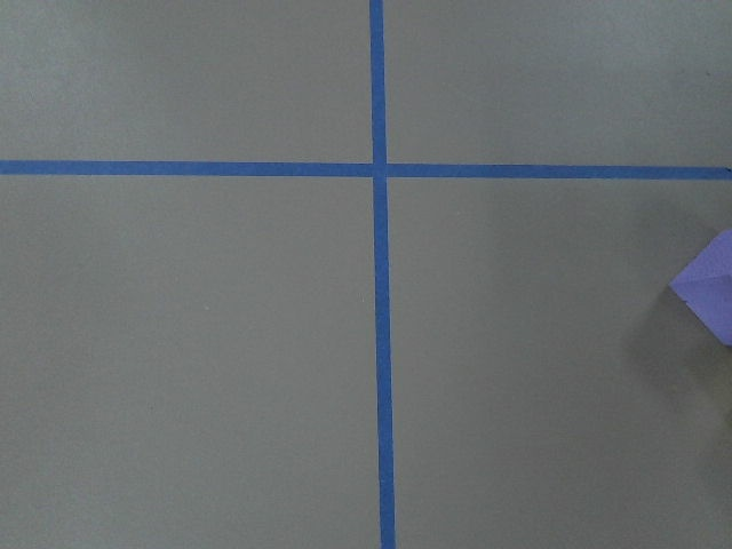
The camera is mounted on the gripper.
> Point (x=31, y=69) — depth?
Approximately 369 millimetres
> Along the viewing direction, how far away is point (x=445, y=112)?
Approximately 388 millimetres
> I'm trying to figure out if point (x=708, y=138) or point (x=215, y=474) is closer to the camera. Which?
Point (x=215, y=474)
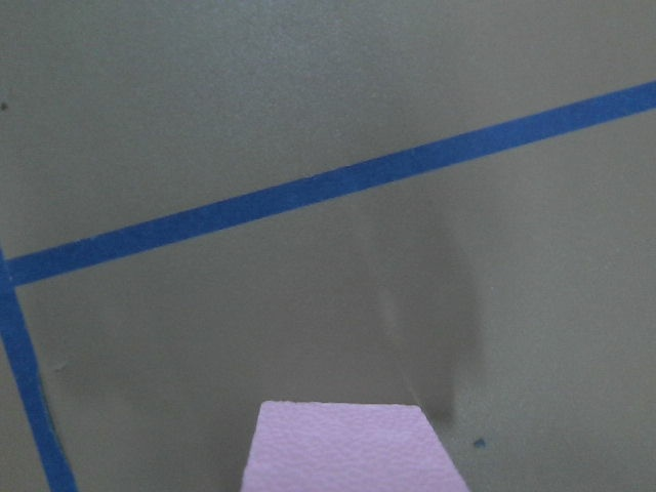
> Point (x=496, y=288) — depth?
Approximately 183 millimetres
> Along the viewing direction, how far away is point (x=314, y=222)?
Approximately 178 millimetres
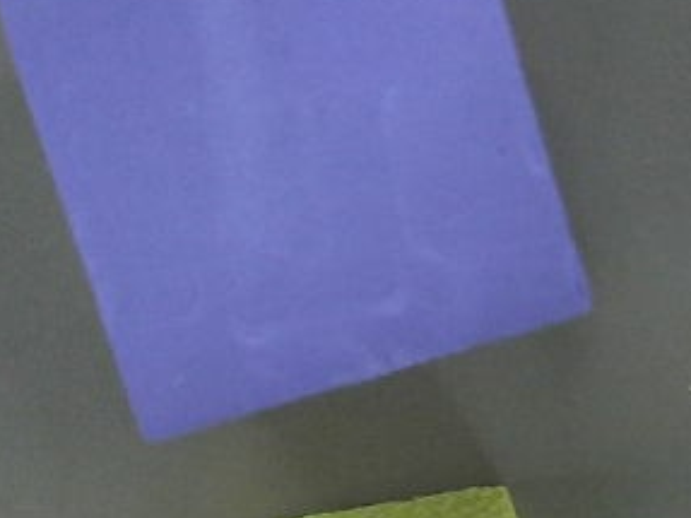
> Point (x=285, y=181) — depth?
Approximately 142 millimetres
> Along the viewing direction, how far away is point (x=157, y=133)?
Approximately 142 millimetres
